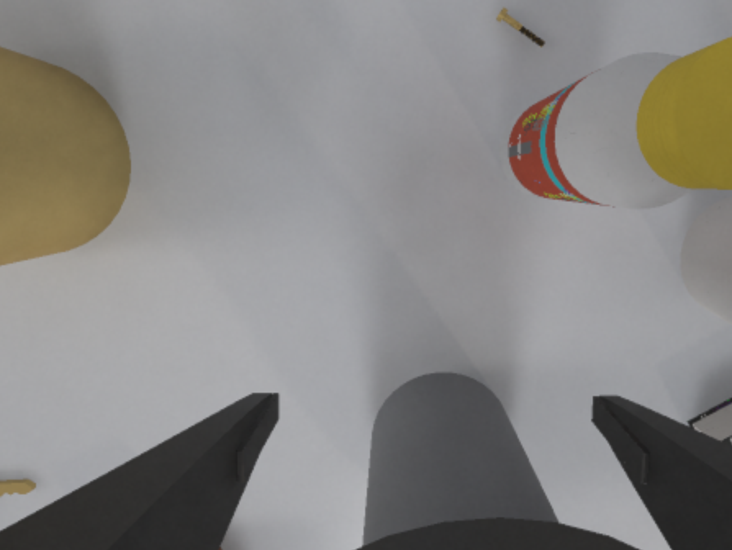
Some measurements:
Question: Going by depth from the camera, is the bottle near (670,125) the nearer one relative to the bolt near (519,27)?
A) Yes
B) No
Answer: A

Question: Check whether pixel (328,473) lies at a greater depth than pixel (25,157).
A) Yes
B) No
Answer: A

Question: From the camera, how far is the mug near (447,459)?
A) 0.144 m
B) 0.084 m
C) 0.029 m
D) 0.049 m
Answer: A

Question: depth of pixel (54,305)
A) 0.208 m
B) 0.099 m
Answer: A

